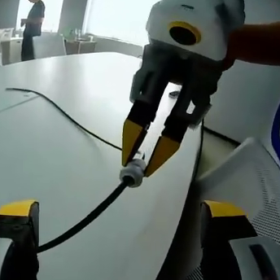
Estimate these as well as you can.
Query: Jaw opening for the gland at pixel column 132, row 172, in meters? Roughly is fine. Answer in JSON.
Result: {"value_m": 0.02}
